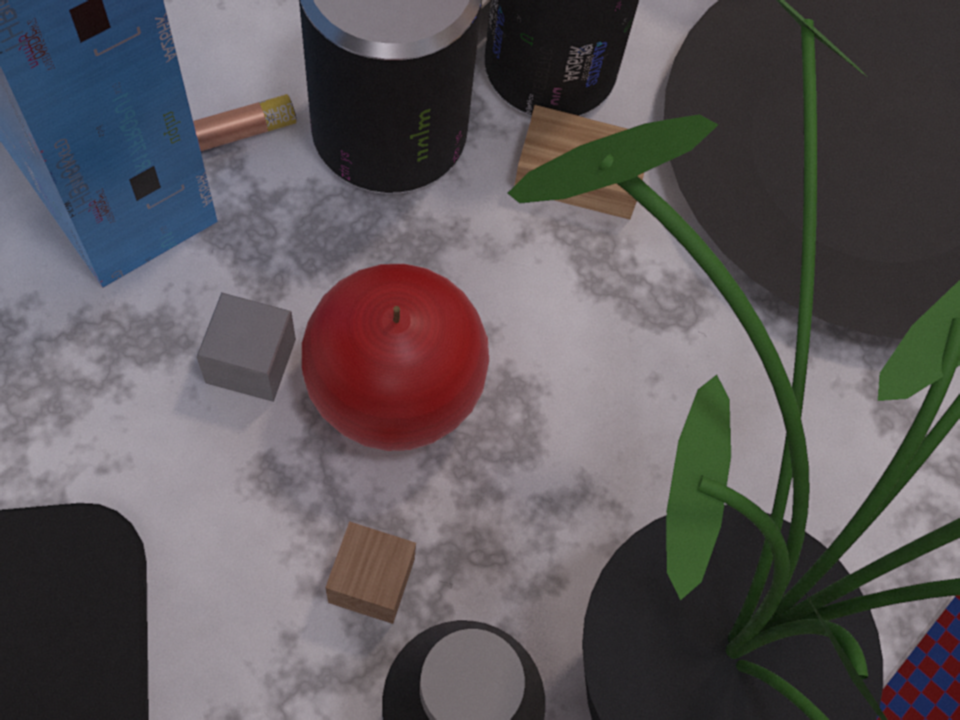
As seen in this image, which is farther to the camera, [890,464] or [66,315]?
[66,315]

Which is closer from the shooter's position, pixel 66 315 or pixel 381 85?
pixel 381 85

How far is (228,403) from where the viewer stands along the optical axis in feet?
1.764

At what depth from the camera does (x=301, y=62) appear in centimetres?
60.9

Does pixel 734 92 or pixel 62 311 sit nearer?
pixel 62 311

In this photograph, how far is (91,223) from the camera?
20.03 inches

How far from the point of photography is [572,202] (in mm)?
586

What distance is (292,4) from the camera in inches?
24.51

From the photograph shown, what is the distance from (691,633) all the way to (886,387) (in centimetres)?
15.7

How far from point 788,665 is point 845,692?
0.067 feet

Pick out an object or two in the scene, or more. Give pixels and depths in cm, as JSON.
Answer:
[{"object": "can", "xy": [389, 87], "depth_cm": 50.3}, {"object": "cube", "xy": [370, 572], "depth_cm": 48.5}]

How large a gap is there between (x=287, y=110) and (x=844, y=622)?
1.099 ft

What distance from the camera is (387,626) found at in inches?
19.89

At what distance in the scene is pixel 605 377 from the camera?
0.555 meters

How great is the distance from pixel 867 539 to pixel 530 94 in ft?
0.824

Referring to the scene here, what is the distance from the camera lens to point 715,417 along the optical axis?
304 mm

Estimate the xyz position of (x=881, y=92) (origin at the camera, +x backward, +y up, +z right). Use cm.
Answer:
(-62.2, 13.3, 19.9)

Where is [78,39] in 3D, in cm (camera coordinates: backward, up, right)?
(-41.9, 10.7, -13.4)
